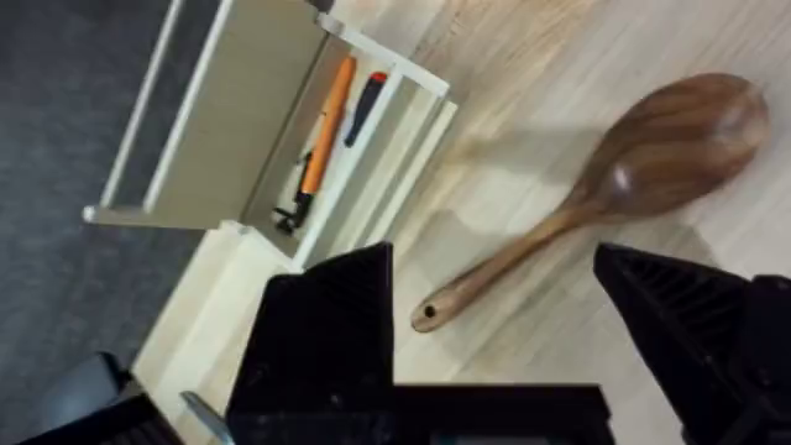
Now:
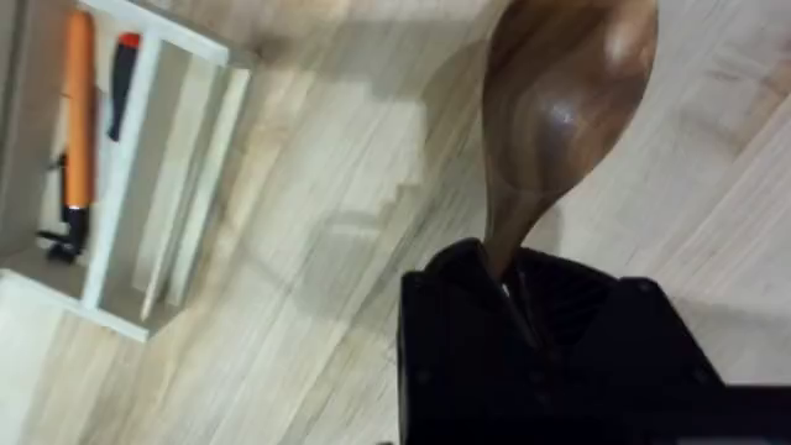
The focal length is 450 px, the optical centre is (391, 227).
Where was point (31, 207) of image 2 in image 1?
[276, 189]
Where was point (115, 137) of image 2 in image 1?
[349, 145]
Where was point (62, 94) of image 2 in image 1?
[321, 112]
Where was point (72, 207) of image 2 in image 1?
[304, 191]
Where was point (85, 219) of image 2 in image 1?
[310, 203]
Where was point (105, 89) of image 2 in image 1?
[351, 111]
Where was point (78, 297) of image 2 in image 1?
[291, 257]
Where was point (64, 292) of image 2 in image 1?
[283, 252]
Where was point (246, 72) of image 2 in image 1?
[455, 106]
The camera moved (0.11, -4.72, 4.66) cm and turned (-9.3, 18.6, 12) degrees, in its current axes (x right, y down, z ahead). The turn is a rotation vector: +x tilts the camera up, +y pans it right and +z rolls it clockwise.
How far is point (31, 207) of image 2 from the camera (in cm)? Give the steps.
Same point in image 1: (276, 189)
Lens distortion: small
With the camera's turn undone = (276, 189) rotated by (9.3, -18.6, -12) degrees = (79, 148)
Shift in y = 148 − 207 = -59 px
Pixels from centre = 148 − 227 = -79 px
Depth = (focal length × move down − pixels from centre × move ahead) / shift = (450 × (-4.72) − (-79) × 4.66) / (-59) = (-2124 − (-368.14)) / (-59) = -1755.86 / (-59) = 29.8 cm
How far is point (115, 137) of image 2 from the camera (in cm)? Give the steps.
Same point in image 1: (349, 145)
Lens distortion: small
With the camera's turn undone = (349, 145) rotated by (9.3, -18.6, -12) degrees = (158, 83)
Shift in y = 83 − 137 = -54 px
Pixels from centre = 83 − 227 = -144 px
Depth = (focal length × move down − pixels from centre × move ahead) / shift = (450 × (-4.72) − (-144) × 4.66) / (-54) = (-2124 − (-671.04)) / (-54) = -1452.96 / (-54) = 26.9 cm
